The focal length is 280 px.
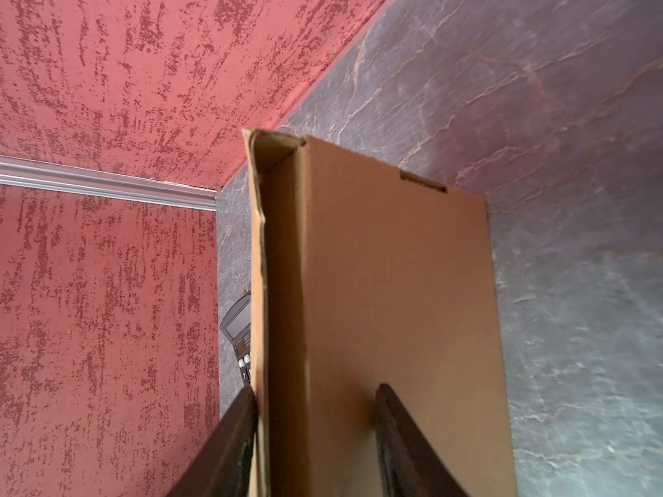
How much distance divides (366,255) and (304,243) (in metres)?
0.03

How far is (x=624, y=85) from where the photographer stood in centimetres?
13.8

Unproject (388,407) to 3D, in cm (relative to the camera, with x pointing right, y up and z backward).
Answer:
(1.6, -4.3, -8.3)

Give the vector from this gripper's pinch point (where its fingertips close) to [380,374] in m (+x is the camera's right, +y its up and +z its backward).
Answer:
(0.024, 0.008, -0.002)

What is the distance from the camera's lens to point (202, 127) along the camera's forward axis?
0.41 m

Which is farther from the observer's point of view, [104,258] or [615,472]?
[104,258]

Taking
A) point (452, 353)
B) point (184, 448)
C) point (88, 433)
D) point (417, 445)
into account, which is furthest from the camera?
point (184, 448)

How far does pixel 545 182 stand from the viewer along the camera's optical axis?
0.524 feet

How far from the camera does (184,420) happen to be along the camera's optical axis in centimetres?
52.9

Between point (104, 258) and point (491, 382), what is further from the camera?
point (104, 258)

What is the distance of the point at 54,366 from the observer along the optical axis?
42.6cm

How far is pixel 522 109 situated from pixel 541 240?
7.2 cm

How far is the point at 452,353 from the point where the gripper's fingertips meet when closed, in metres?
0.07

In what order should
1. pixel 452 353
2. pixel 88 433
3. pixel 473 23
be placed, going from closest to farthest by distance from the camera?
pixel 452 353 → pixel 473 23 → pixel 88 433

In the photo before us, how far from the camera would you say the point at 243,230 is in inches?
18.33

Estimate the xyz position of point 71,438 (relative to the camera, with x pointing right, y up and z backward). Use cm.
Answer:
(-41.4, -28.4, -42.3)

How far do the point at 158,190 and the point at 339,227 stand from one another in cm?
59.7

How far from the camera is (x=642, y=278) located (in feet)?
0.44

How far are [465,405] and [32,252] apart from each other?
0.64 m

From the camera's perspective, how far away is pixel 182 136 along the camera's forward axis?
427 millimetres

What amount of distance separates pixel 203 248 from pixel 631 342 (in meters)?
0.64

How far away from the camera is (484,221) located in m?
0.18

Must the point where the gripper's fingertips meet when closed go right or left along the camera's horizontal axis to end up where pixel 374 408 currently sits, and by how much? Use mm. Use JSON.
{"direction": "right", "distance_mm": 21}

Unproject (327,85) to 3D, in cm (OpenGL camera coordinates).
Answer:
(-0.6, 17.1, -30.9)

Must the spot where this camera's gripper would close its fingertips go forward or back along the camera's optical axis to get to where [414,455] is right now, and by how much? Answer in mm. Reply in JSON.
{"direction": "back", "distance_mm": 28}

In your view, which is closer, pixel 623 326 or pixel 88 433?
pixel 623 326

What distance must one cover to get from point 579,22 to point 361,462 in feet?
0.71
